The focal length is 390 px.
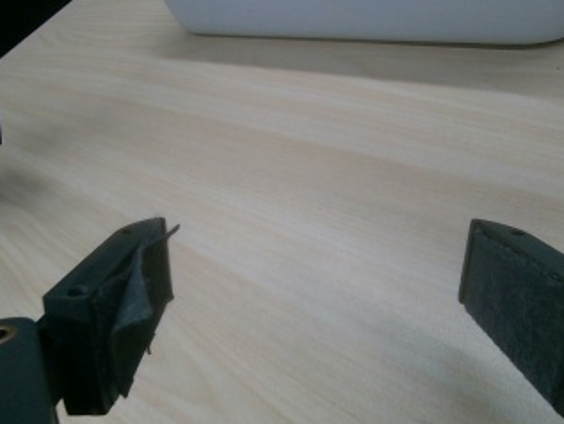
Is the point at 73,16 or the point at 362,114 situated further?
the point at 73,16

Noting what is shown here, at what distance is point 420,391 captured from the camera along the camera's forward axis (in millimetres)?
129

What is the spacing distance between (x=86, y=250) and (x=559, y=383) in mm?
218

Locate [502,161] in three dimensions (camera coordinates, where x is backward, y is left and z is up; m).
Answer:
(-0.167, -0.095, 0.022)

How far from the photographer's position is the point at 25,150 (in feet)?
0.995

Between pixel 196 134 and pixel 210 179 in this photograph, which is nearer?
pixel 210 179

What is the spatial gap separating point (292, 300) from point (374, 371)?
42 mm

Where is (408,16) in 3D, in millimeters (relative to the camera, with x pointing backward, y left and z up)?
(-213, -70, 108)

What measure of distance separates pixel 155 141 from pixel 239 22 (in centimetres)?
11.2

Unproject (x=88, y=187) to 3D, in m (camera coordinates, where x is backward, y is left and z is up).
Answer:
(-0.250, 0.126, 0.016)

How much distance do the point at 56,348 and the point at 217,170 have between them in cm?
16.2

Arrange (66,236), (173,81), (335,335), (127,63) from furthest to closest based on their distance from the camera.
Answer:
(127,63) > (173,81) > (66,236) > (335,335)

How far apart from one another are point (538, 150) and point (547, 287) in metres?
0.118

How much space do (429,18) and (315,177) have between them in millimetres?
108

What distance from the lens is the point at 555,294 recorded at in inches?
2.70

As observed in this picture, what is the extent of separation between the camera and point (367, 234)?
0.551 feet

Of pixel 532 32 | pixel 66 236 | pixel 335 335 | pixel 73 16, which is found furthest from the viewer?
pixel 73 16

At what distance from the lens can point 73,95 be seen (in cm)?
33.2

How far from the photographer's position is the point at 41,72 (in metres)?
0.384

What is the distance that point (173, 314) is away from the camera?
0.176m

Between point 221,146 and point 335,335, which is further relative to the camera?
point 221,146

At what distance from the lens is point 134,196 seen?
0.230m

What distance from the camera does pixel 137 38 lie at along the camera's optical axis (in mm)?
355
